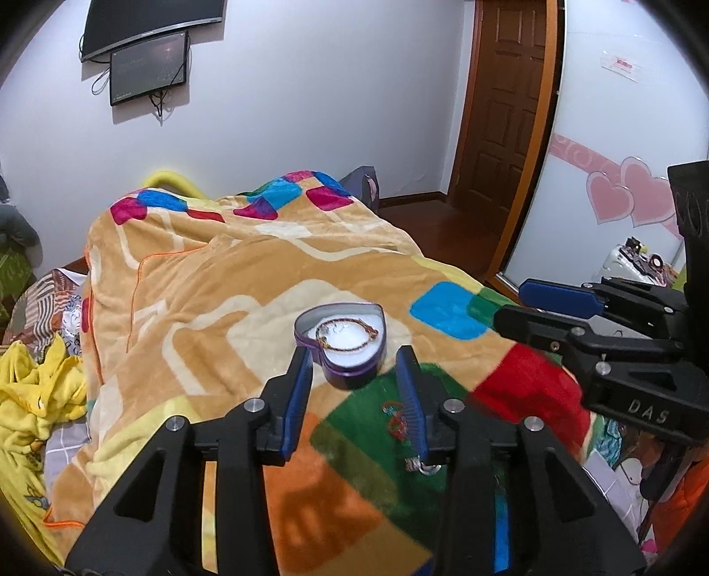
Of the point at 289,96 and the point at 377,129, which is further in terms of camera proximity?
the point at 377,129

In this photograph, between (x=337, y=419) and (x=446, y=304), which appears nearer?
(x=337, y=419)

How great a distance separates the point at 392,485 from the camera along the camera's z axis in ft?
0.57

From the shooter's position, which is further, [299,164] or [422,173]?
[422,173]

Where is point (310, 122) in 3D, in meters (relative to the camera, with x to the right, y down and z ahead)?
(-0.251, -0.926, 1.328)

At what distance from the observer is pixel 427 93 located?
1550mm

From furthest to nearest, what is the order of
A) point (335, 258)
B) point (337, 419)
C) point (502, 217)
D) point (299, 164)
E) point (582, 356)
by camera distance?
point (502, 217)
point (299, 164)
point (335, 258)
point (337, 419)
point (582, 356)

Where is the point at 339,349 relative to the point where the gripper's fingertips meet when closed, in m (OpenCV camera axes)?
(-0.015, 0.029, 0.138)

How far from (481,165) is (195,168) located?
1909 millimetres

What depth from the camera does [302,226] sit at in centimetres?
67.9

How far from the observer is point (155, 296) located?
1.243 ft

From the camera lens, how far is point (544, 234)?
3.243 ft

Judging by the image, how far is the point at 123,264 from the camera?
0.41 m

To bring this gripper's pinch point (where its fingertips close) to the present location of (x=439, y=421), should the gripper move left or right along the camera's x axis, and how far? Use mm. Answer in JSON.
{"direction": "right", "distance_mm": 27}

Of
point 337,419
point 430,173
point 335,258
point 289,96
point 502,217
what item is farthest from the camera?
point 430,173

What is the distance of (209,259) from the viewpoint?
0.37 m

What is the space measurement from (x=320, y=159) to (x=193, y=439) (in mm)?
1667

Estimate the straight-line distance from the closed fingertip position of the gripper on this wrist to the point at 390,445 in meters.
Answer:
0.13

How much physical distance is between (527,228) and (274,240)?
3.764 ft

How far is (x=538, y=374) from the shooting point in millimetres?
253

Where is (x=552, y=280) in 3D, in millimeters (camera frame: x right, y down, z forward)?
(898, -26, 1004)

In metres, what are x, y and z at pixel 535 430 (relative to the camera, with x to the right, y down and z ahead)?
(0.055, 0.044, 0.061)

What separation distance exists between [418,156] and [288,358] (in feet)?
6.55

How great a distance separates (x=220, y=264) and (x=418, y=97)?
6.100 ft

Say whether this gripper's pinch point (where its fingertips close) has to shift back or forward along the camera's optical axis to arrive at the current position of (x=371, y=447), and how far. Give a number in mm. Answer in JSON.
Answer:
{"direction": "forward", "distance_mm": 75}

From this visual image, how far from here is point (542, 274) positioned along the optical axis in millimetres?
1050

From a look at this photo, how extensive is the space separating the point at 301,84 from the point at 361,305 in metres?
1.42
